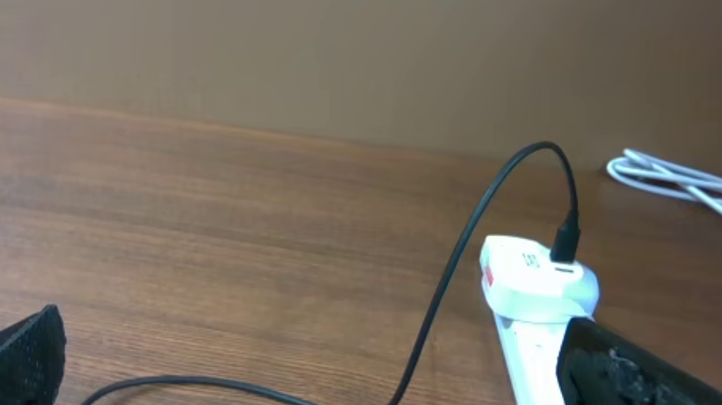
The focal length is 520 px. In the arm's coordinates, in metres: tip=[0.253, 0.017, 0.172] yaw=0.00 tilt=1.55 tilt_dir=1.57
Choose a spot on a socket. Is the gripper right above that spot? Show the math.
Socket: at (540, 296)
Going straight down, the gripper lands: below the picture
Gap right in the picture ~ 0.158 m
Gap up in the picture ~ 0.185 m
Picture right, in the arm's axes = (cos(yaw), sin(yaw)) = (cos(0.00), sin(0.00)) = (1.000, 0.000)
Picture up, in the arm's axes = (-sin(yaw), cos(yaw)) = (0.000, 1.000)
Move = gap right * picture right + gap up * picture up = 0.158 * (1.000, 0.000) + 0.185 * (0.000, 1.000) = (0.158, 0.185) m
Target = tip + move = (0.253, 0.017) + (0.158, 0.185) = (0.411, 0.202) m
Length of the move = sqrt(0.158**2 + 0.185**2) = 0.243 m
Lined up (within 0.02 m)? 0.243 >= 0.02, so no
